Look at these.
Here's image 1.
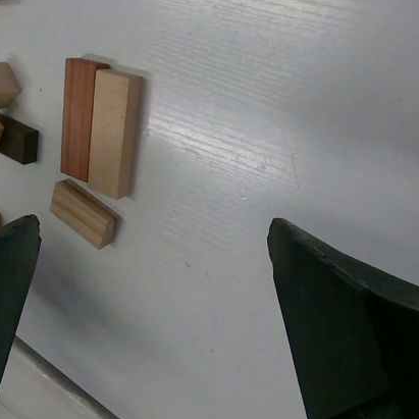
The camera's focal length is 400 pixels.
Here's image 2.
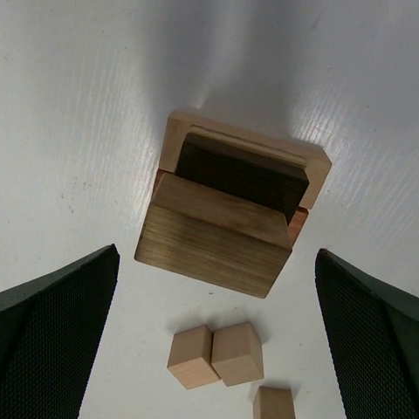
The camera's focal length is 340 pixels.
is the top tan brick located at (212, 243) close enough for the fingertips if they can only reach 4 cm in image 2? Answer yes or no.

Yes

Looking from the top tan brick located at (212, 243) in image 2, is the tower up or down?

up

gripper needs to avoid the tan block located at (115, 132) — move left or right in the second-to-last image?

right

